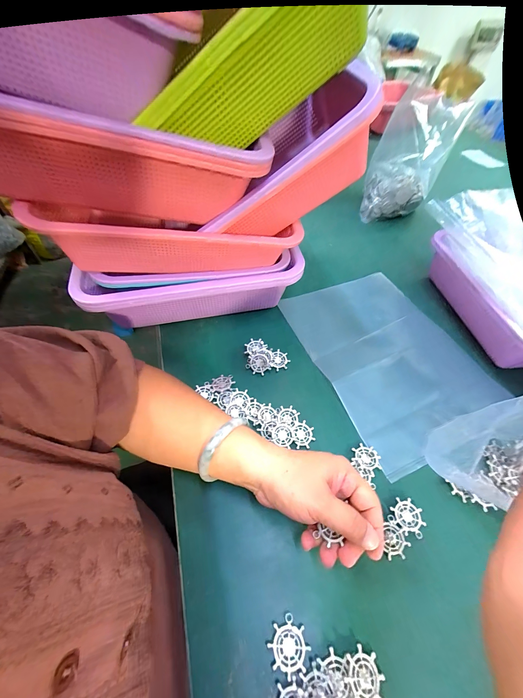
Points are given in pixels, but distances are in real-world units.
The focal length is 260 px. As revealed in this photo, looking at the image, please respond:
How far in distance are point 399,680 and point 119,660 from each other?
208mm

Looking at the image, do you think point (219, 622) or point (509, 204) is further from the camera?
point (509, 204)

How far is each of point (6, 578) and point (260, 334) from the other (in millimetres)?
324

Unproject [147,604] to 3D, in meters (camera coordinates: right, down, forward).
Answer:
(-0.084, 0.188, 0.195)

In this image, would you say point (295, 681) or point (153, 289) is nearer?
point (295, 681)

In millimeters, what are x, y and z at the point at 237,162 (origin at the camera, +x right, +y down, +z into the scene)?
(-20, -161, 228)

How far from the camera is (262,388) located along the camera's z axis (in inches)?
13.79

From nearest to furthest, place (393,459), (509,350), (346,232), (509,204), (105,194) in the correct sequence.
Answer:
(105,194) → (393,459) → (509,350) → (509,204) → (346,232)

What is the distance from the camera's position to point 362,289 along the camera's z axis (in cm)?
48.1

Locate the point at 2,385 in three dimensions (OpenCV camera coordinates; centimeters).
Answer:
(-16.2, 2.3, 16.5)

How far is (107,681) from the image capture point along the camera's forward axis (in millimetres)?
151

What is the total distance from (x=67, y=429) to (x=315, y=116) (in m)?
0.52

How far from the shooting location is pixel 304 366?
14.73 inches

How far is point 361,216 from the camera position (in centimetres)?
63.6

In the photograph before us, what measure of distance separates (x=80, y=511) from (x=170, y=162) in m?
0.27

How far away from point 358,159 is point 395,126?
1.561ft

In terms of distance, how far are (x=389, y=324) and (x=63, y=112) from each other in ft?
1.48

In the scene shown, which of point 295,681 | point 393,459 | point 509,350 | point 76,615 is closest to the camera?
point 76,615

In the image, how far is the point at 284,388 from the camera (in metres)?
0.35

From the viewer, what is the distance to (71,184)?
0.24 metres

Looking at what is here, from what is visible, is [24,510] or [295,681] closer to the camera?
[24,510]

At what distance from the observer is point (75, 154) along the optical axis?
21.4cm

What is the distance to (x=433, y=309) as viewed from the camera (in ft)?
1.53
